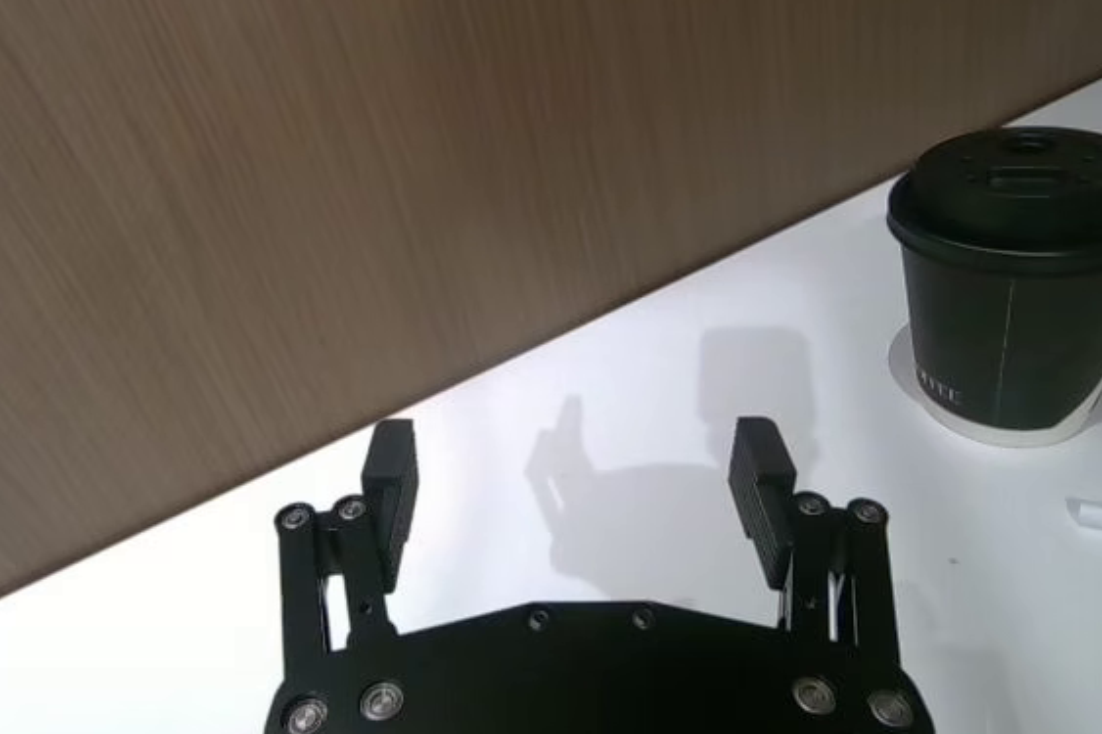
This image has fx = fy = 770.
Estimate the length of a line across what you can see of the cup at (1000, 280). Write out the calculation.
Actual span ≈ 11.6 cm
Edges: (939, 408), (1073, 130)
Span in the image = √((1073 - 939)² + (408 - 130)²) = 309 px
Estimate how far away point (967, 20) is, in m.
0.499
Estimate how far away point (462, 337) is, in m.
0.416
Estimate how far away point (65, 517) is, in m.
0.354
